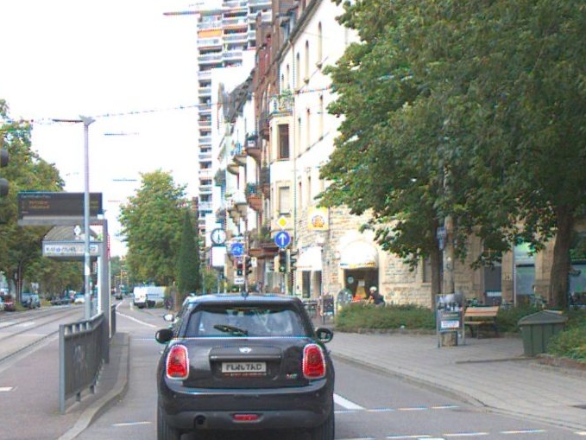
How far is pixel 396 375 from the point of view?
26.2m

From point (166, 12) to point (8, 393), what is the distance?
55.0ft

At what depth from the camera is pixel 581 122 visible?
24335 millimetres

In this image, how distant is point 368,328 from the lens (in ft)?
147

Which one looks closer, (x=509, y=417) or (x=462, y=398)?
(x=509, y=417)

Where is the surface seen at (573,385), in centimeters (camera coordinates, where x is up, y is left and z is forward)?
(-239, -423, 2101)

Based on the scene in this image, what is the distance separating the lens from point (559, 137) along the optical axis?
83.5ft

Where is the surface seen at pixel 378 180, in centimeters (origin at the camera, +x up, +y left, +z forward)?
(117, -261, 4304)

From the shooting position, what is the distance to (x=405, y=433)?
14467mm

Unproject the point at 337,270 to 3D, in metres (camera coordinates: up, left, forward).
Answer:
(-2.27, -2.09, 66.20)

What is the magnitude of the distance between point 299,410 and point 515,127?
12.5 meters

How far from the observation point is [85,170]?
22.4m

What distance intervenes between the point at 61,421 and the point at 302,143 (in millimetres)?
61107

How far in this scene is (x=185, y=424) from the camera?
1236cm

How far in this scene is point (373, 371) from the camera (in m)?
27.7

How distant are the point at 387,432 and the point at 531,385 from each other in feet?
24.6

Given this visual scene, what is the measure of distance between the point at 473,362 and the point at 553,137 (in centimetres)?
463

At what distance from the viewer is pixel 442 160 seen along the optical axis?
29124 mm

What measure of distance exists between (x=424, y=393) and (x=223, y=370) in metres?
9.86
